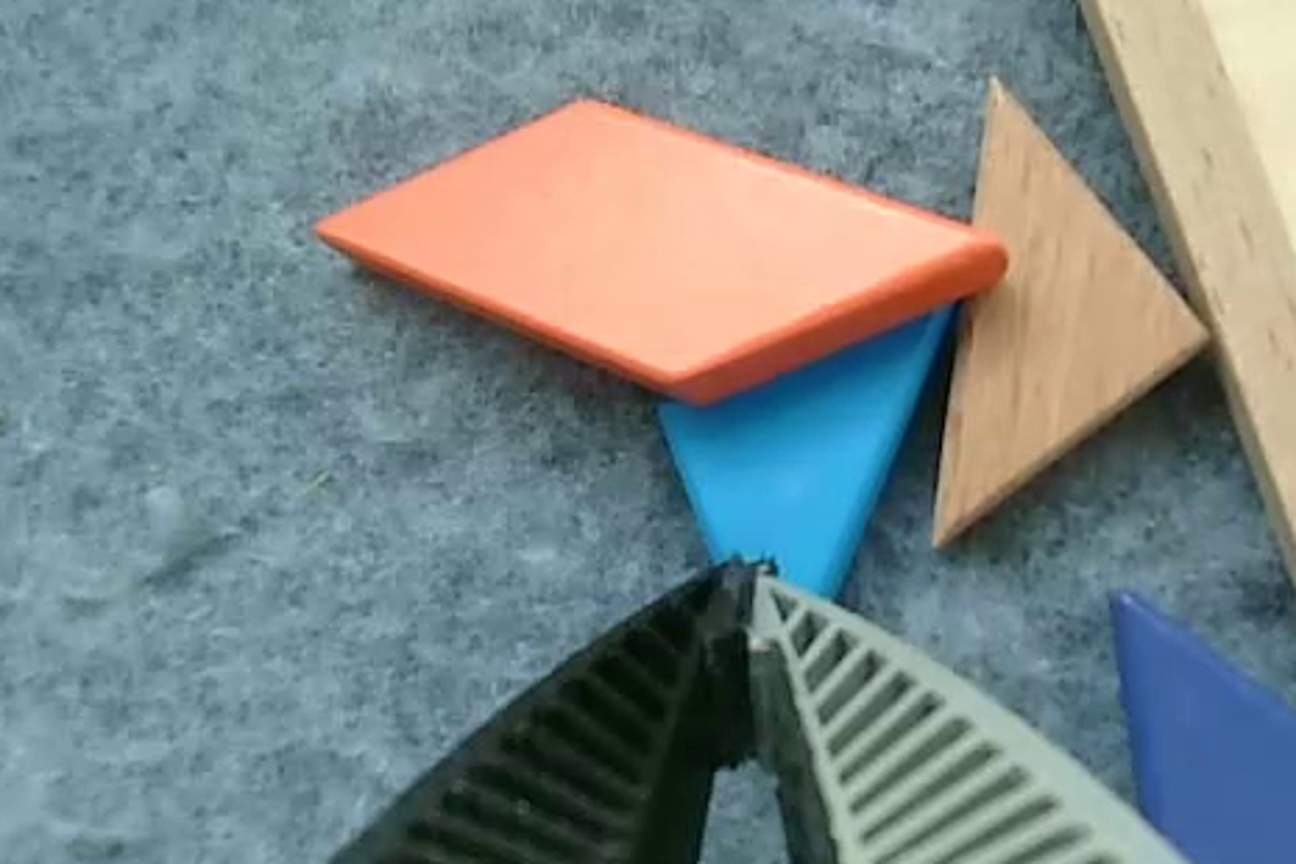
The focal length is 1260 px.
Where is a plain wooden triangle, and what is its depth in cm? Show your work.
Pixel: (1082, 324)
Opposite edges: (965, 313), (1203, 344)
Size in pixels = sqrt((1203 - 965)^2 + (344 - 313)^2) = 240 px
Physical size: about 2.2 cm
Distance from the camera = focal length * physical size / size in pixels = 1260 * 2.2 / 240 = 11.6 cm
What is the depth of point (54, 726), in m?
0.144
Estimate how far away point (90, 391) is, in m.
0.146
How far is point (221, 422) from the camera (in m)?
0.143
